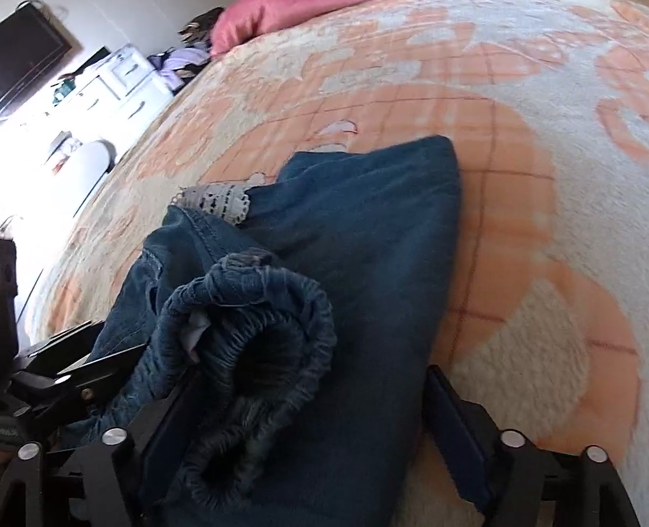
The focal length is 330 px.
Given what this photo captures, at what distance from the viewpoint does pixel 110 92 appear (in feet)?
3.890

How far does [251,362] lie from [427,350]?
0.192 ft

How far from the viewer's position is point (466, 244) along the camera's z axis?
0.431ft

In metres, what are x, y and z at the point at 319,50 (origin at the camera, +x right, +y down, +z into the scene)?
(-0.003, -0.309, 0.401)

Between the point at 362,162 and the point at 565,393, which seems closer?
the point at 565,393

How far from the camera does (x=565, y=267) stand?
103 millimetres

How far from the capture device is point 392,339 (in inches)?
4.07

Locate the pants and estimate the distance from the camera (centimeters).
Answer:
[354, 281], 12.3 centimeters

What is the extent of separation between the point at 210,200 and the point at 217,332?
4.09 inches

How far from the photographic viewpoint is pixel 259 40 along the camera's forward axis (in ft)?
1.983

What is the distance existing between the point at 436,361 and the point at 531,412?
0.040 m

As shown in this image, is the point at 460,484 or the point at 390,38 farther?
the point at 390,38

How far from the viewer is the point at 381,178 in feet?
0.488

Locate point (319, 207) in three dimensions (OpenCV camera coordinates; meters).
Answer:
(-0.002, -0.027, 0.156)

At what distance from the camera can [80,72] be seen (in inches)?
42.77

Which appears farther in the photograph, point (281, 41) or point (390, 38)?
point (281, 41)

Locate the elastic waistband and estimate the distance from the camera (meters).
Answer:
(252, 354), 0.103 meters

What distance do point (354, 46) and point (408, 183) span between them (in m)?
0.324

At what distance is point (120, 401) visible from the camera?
10.3 centimetres
